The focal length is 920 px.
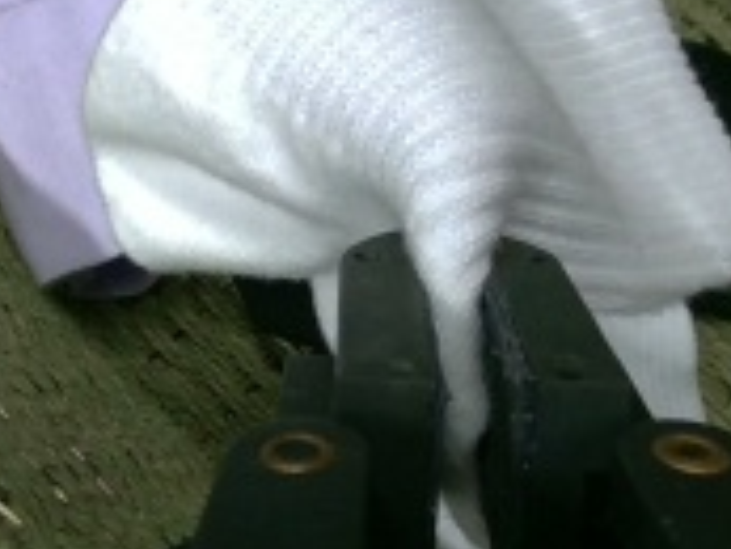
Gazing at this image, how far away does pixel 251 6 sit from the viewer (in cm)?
12.3

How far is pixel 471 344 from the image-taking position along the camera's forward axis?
98mm

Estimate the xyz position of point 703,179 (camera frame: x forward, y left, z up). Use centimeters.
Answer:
(15.7, -5.8, 1.6)

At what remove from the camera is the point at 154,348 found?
28.6 cm

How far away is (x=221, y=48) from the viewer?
0.124 metres

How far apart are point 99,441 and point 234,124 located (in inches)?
5.19

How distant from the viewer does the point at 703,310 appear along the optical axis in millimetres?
259

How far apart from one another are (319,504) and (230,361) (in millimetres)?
222

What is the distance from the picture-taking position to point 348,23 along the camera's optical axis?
0.381 ft

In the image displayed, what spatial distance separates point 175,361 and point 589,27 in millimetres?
174

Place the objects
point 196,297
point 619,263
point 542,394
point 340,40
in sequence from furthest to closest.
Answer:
point 196,297 > point 619,263 > point 340,40 > point 542,394

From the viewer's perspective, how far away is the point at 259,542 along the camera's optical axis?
0.201ft

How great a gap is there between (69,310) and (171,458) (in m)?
0.060

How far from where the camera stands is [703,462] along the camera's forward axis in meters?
0.070

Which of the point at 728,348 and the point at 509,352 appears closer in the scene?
the point at 509,352

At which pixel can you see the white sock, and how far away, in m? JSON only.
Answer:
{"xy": [420, 107], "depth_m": 0.107}

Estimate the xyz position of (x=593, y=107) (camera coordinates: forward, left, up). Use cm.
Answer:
(15.6, -3.9, 2.8)

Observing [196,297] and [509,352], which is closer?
[509,352]
